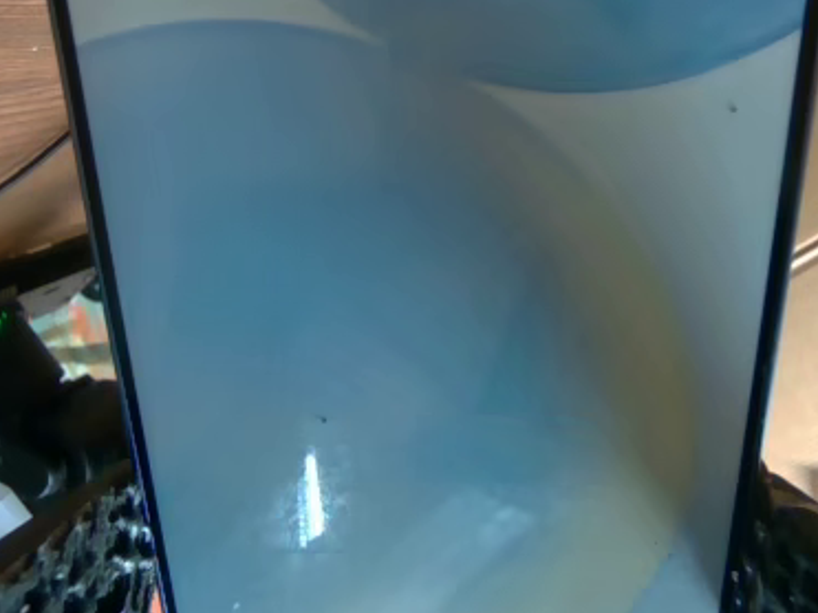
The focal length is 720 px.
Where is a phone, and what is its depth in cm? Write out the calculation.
Location: (439, 65)
Edges: (95, 244), (790, 244)
Size in pixels = 790 - 95 = 695 px
Real size ≈ 7.4 cm
Distance from the camera = focal length × real size / size in pixels = 720 × 7.4 / 695 = 7.7 cm
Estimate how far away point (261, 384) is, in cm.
8.2
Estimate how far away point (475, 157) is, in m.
0.074
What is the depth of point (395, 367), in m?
0.081
